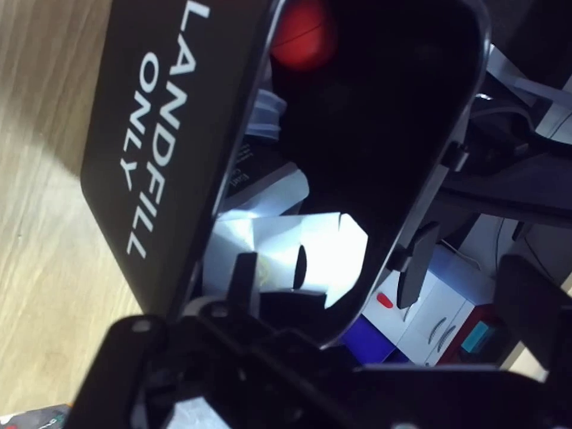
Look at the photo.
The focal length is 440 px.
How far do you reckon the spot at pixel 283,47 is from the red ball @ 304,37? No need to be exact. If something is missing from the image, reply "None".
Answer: It's about 14 mm.
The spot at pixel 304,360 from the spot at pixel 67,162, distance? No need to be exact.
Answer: About 243 mm, straight-line.
